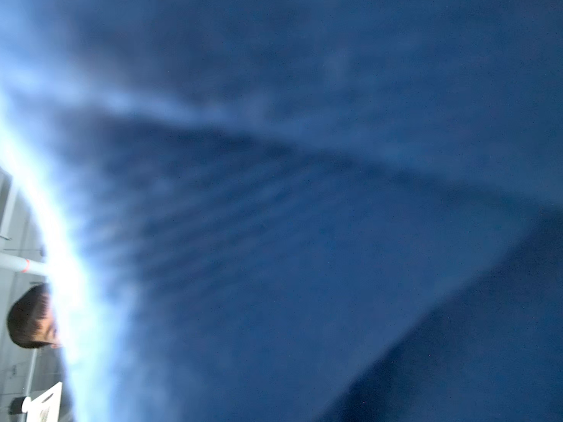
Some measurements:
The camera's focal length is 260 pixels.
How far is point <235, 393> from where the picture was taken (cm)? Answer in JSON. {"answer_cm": 5.9}
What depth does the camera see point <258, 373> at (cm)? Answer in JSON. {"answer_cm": 6.1}
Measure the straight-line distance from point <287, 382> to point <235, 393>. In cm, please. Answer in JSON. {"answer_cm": 1.2}
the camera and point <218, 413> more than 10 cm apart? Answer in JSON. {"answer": false}
